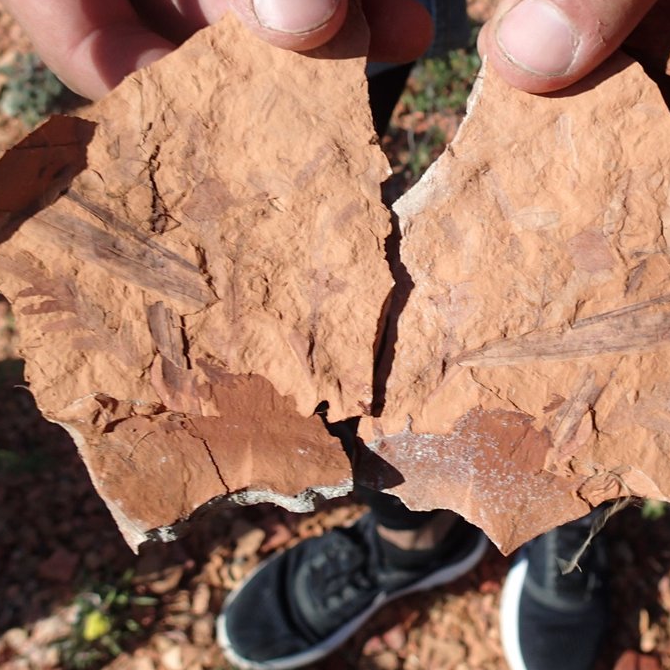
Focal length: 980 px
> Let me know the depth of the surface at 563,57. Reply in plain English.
The depth of the surface at 563,57 is 433 millimetres.
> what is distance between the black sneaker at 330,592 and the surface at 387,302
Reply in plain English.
The segment joining the black sneaker at 330,592 and the surface at 387,302 has a length of 390 millimetres.
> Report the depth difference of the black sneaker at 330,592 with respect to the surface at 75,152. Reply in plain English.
Along the depth axis, the black sneaker at 330,592 lies beyond the surface at 75,152 by 307 millimetres.
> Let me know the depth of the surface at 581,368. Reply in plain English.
Looking through the camera, the surface at 581,368 is about 433 millimetres away.
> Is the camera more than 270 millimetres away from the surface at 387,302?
yes
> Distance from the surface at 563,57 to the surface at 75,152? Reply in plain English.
As the crow flies, the surface at 75,152 to the surface at 563,57 is 222 millimetres.
